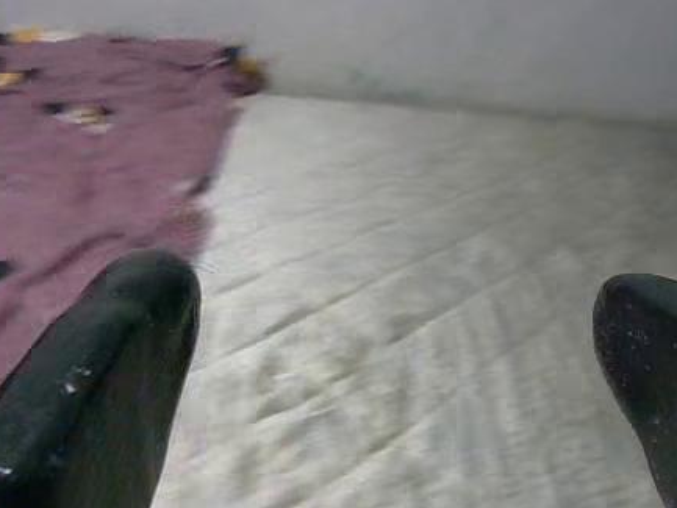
Is the spot at pixel column 485, row 466 more distant from the camera than 20 centimetres?
=> Yes.
Q: distance between the spot at pixel column 247, row 135 and the spot at pixel column 119, row 149 in cm? Just the number.
=> 24.0
If you measured from the camera, would the spot at pixel column 225, row 443 or the spot at pixel column 119, row 149 be closer?
=> spot at pixel column 225, row 443
From the camera, how far is the spot at pixel column 214, row 193 in cm? Just the number.
=> 96.1
What's the z-distance of the spot at pixel column 247, row 135 from the camera in cm? Just the number.
=> 116.6
